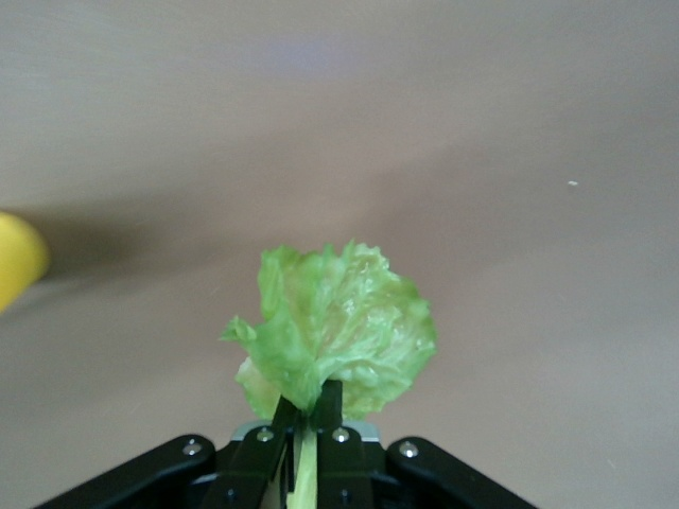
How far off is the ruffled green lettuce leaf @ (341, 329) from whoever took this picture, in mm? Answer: 156
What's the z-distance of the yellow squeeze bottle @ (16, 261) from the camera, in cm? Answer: 21.4
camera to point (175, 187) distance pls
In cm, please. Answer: 22.1
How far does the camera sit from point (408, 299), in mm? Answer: 167
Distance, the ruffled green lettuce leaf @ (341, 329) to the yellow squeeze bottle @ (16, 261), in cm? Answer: 18.2
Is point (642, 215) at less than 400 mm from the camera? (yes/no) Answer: yes
